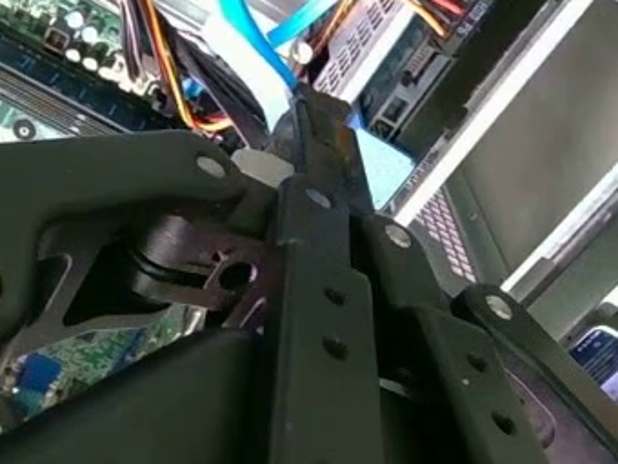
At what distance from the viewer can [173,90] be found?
1.024ft

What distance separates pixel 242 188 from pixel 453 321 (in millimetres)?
41

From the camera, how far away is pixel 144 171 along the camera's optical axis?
0.335 feet

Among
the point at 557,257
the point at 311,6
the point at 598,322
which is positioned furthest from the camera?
the point at 598,322

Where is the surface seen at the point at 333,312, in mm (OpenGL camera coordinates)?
(3, -10, -90)

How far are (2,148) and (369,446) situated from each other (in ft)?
0.189

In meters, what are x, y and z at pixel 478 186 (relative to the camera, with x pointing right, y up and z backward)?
(0.079, 0.022, -0.343)

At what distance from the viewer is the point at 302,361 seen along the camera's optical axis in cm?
7.9

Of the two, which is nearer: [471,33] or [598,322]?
[471,33]

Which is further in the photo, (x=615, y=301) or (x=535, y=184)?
(x=615, y=301)

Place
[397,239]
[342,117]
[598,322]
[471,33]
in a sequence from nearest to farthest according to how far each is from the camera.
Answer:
1. [397,239]
2. [342,117]
3. [471,33]
4. [598,322]

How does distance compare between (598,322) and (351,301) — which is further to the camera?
(598,322)

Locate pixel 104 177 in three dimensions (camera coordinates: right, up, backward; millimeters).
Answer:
(-28, 7, -95)

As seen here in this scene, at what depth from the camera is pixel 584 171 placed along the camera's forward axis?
0.271 m

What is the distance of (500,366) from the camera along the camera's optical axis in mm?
99

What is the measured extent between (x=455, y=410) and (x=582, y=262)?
0.530ft

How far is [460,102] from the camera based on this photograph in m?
0.225

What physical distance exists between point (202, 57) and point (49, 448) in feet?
0.859

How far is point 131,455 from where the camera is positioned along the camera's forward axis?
6.7cm

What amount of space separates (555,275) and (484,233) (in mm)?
81

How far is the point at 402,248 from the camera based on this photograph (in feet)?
0.421

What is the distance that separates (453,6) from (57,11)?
217mm

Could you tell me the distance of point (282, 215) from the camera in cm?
11.6
